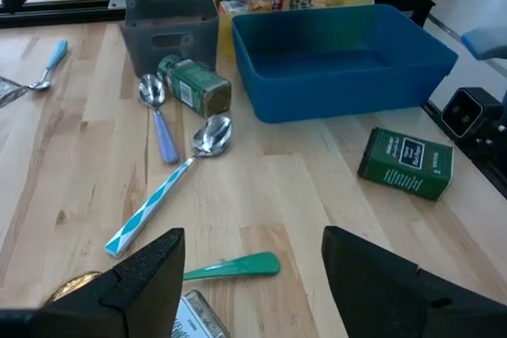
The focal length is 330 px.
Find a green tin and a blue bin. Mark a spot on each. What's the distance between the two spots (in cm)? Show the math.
Green tin: pixel (406, 163), depth ≈ 31.4 cm
Blue bin: pixel (335, 61), depth ≈ 51.5 cm
Gap in the image plane ≈ 17.5 cm
Depth gap = 51.5 - 31.4 = 20.1 cm
Total distance = √(gap in the image plane² + depth gap²) = √(17.5² + 20.1²) = 26.7 cm
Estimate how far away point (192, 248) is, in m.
0.289
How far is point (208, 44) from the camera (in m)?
0.460
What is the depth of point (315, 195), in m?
0.330
